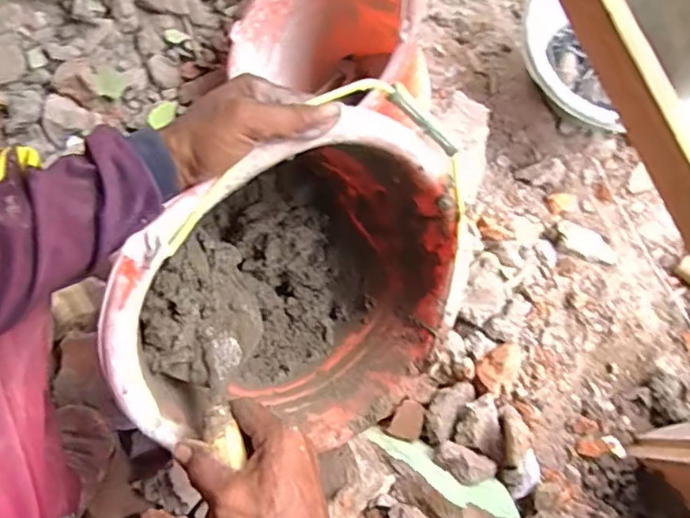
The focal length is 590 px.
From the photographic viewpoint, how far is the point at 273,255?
0.56 m

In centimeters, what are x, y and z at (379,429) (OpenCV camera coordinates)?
(4.1, 20.0, 69.1)

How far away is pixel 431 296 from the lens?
52.6 cm

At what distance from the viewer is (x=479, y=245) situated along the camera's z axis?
30.95 inches

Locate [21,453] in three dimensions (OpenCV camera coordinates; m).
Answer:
(-0.218, 0.132, 0.405)

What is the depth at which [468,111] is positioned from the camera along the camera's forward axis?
770mm

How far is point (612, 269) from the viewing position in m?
0.80

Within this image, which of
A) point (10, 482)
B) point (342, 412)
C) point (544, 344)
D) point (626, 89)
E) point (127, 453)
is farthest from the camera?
point (544, 344)

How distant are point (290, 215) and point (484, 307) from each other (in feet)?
0.95

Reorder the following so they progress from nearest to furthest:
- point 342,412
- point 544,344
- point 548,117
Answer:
point 342,412 → point 544,344 → point 548,117

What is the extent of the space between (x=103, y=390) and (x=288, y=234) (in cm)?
32.3

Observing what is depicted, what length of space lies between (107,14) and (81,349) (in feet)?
1.41

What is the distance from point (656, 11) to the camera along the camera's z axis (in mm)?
814

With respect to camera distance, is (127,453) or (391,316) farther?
(127,453)

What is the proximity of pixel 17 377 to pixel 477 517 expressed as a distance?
1.435ft

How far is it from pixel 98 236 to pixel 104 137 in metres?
0.06

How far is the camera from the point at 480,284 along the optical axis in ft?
2.47

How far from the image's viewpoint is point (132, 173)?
0.36 metres

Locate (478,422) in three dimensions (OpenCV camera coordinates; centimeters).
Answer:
(15.5, 19.0, 68.1)

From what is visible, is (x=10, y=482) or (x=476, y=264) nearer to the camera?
(x=10, y=482)

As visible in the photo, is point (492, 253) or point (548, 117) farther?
point (548, 117)

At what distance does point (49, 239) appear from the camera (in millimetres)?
340

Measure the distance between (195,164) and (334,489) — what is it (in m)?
0.38
